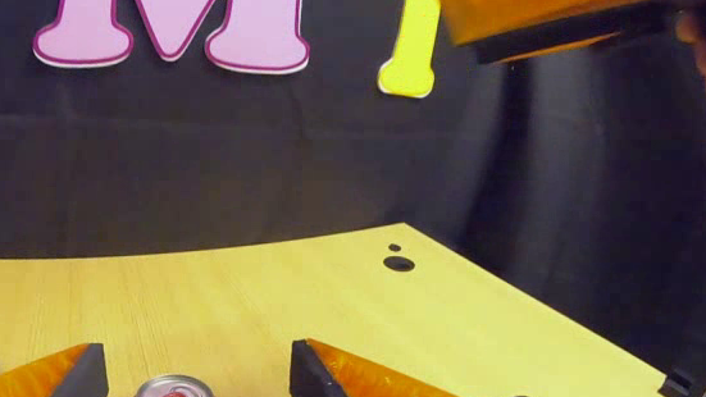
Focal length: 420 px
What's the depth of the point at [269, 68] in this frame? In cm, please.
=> 52.0cm
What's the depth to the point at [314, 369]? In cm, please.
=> 12.8cm
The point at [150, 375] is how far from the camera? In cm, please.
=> 35.4cm
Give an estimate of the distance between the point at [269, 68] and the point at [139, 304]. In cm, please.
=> 39.8cm
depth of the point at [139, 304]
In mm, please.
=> 458mm
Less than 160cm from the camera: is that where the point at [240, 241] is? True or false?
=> True
